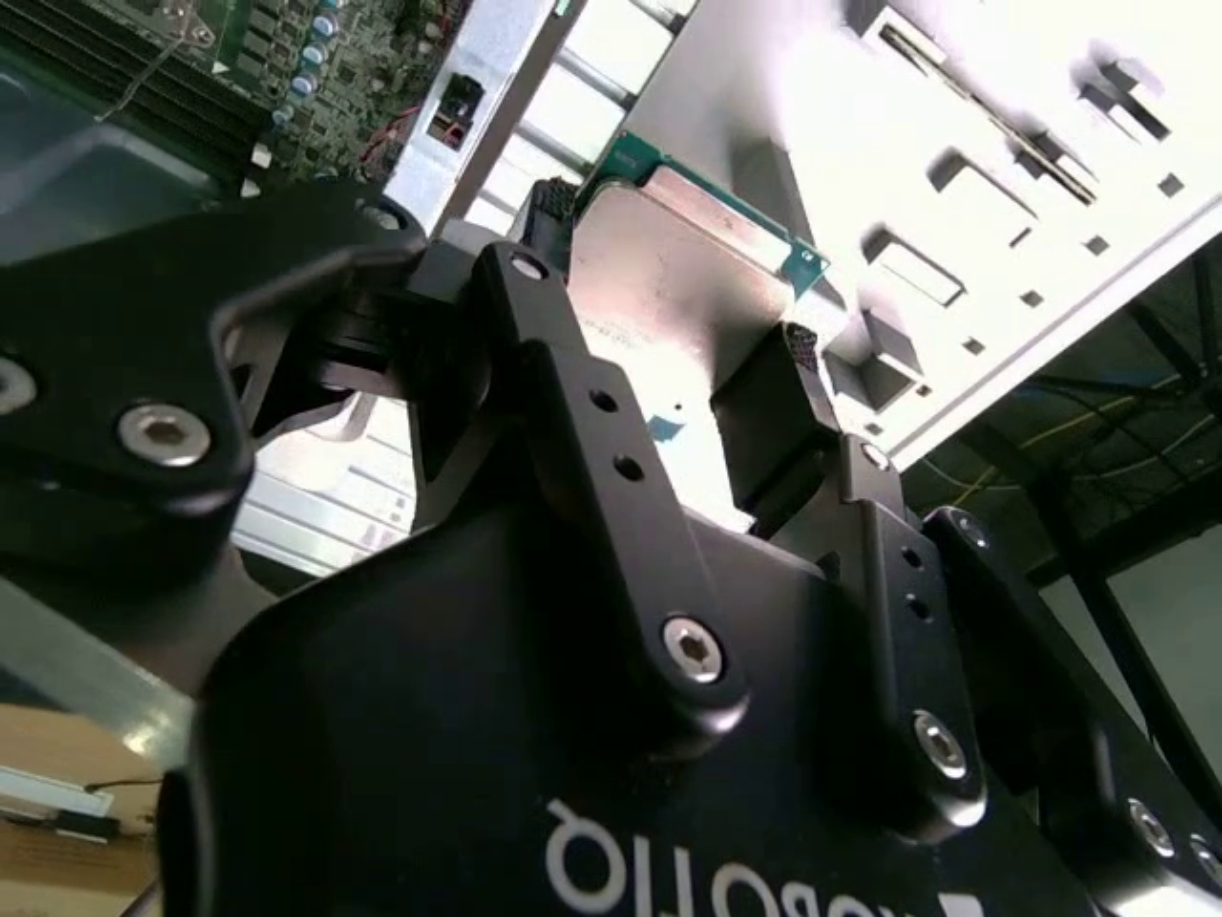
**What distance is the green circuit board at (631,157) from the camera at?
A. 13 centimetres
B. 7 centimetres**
A

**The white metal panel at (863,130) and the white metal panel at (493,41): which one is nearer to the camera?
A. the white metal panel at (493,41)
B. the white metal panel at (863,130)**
A

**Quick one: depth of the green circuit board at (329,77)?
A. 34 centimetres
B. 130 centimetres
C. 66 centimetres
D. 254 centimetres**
A

